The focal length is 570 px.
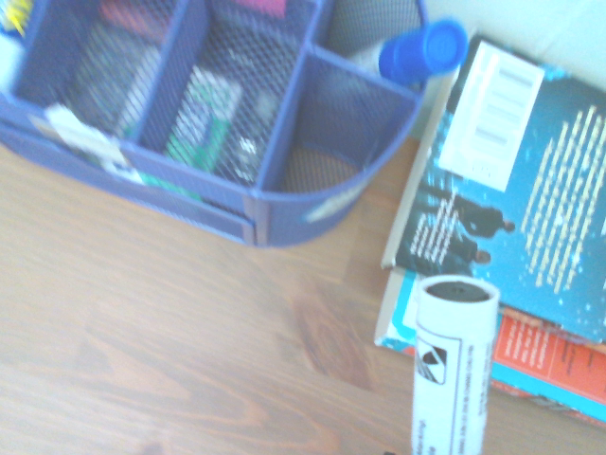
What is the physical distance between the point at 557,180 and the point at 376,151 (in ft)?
0.285

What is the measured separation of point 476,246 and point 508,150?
49 mm

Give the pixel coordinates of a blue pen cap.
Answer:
(422, 49)

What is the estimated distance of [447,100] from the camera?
10.90 inches

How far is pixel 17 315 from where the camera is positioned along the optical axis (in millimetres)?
283

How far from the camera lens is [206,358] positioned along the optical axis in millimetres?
291

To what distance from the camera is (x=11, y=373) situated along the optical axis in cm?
28.0

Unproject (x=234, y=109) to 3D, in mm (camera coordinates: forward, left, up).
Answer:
(308, 37, 61)

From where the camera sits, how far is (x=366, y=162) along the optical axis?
0.994ft

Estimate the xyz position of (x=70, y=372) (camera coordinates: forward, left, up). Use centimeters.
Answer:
(28.3, 11.4, -7.3)

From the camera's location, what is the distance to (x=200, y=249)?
29.7cm

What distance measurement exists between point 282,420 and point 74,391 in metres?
0.103

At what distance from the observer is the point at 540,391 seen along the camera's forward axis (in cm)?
28.0

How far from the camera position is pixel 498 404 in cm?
30.1
